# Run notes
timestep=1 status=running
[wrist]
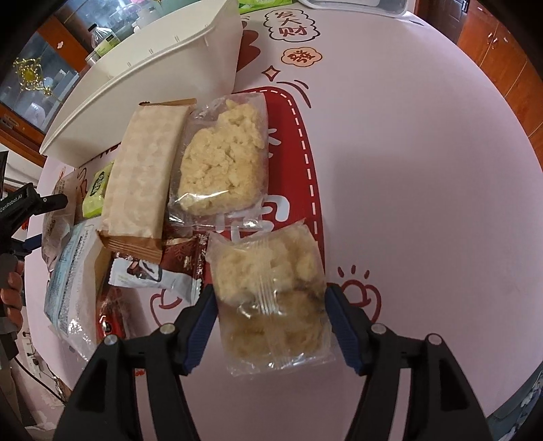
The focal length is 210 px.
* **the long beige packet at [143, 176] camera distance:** 12.2 cm
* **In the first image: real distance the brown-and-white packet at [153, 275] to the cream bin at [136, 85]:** 16.4 cm
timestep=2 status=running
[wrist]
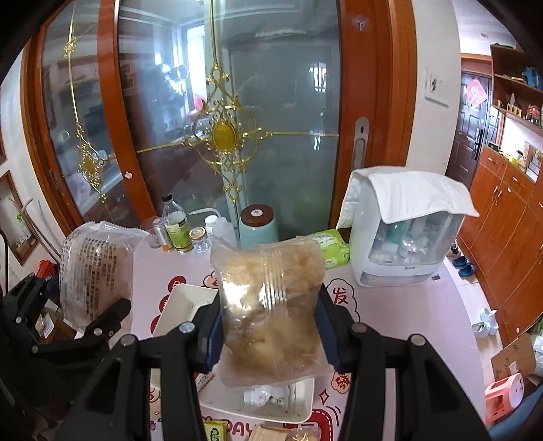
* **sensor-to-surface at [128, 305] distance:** 13.9 cm
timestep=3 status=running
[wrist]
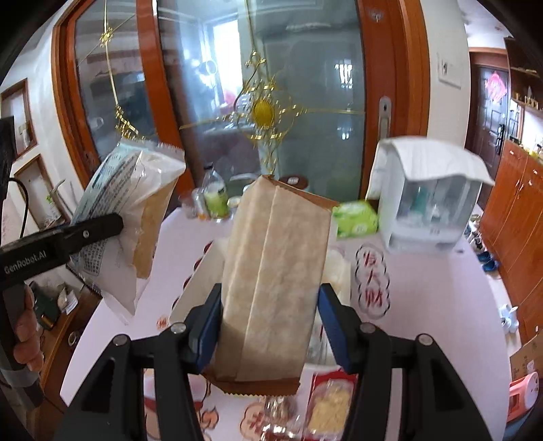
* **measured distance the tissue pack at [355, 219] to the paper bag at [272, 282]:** 49.4 cm
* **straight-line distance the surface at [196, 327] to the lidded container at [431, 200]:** 53.0 cm
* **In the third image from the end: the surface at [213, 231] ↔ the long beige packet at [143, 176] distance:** 6.6 cm
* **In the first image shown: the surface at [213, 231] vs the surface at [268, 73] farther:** the surface at [268, 73]
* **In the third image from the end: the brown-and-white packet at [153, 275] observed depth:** 12.4 cm
